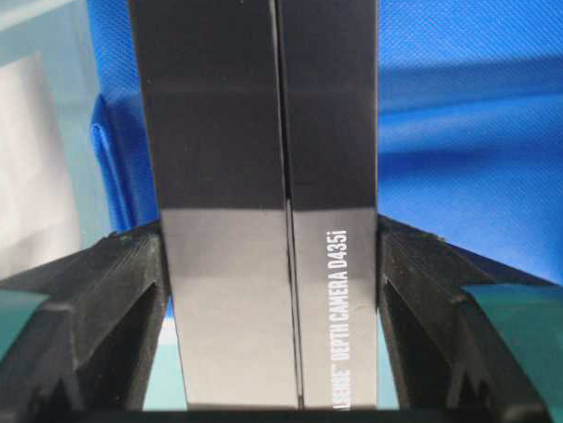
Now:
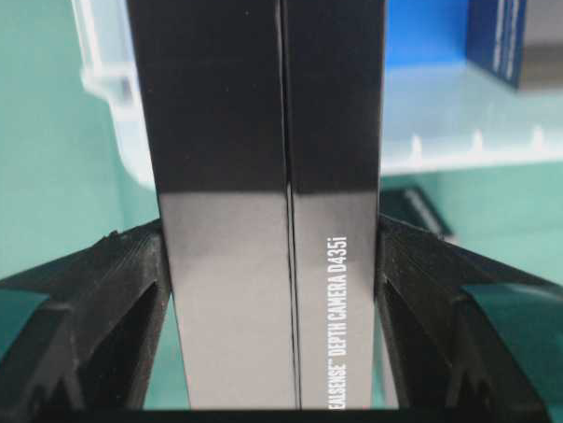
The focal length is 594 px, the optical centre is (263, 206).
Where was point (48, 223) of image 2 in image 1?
out of view
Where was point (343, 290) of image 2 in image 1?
moved
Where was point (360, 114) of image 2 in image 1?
moved
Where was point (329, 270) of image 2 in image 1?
moved
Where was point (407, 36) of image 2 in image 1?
hidden
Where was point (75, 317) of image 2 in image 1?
on the gripper
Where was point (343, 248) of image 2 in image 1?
moved
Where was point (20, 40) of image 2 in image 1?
out of view
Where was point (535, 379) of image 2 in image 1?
on the gripper
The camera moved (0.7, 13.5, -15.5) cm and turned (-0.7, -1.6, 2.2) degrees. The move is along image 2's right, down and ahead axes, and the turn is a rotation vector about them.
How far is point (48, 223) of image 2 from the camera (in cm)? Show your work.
In image 1: out of view, so can't triangulate
Depth ≈ 46.8 cm
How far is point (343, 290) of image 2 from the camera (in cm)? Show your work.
In image 1: it moved, so can't triangulate
Depth ≈ 15.4 cm
